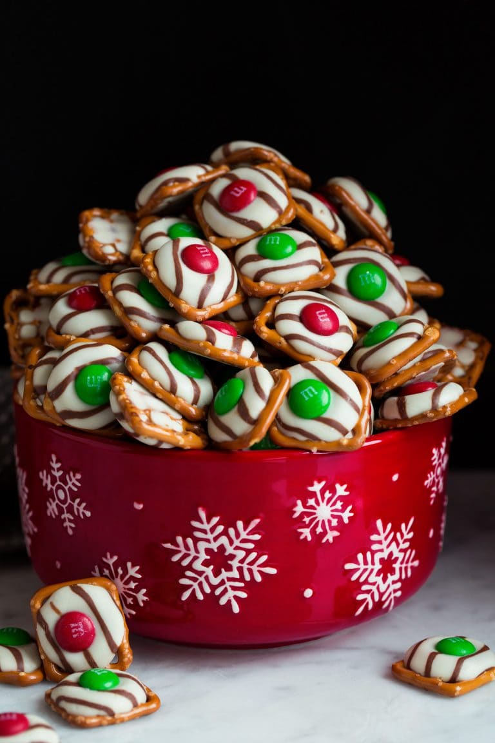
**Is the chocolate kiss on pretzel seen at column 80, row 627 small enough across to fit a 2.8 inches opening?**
yep

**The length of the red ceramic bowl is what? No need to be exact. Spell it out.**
five inches

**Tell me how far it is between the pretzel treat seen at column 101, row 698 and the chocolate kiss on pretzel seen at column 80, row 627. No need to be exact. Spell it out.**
one inch

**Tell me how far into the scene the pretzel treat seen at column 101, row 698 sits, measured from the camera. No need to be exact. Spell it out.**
nineteen inches

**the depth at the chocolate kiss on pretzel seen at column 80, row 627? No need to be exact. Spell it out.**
nineteen inches

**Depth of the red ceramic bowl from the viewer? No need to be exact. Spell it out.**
nineteen inches

